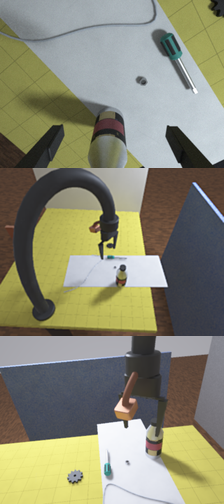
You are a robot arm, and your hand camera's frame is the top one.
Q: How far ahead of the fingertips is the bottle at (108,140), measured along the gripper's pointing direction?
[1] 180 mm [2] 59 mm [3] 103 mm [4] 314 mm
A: [2]
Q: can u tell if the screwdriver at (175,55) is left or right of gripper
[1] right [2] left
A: [1]
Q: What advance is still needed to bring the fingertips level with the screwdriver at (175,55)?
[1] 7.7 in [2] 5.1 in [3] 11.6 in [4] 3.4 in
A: [2]
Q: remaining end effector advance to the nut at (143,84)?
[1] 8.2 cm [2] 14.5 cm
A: [2]
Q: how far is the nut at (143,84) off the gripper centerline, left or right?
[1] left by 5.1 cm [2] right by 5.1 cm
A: [2]
